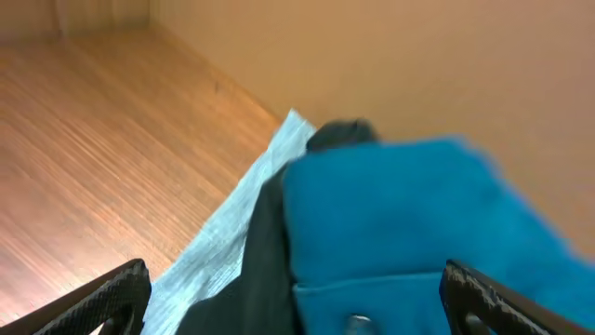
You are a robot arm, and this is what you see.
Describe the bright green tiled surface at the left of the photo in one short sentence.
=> The surface at the left is not green tile; it is brown and looks like wood.
Give the depth of point (56, 238) relative to the camera. A rough figure will do.
=> Approximately 21 centimeters.
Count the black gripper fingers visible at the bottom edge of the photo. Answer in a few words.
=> Two gripper fingers
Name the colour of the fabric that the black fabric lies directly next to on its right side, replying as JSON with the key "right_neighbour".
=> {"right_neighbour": "teal blue fabric"}
From this vantage point, how far off is the dark garment seen at (260, 270)? A rough figure will do.
=> Close to 16 centimeters.
how far point (25, 237) from the dark garment seen at (260, 270)
A rough figure will do.
=> I'd say 17 centimeters.
Point (77, 27) — depth? A rough figure will do.
=> Approximately 32 centimeters.
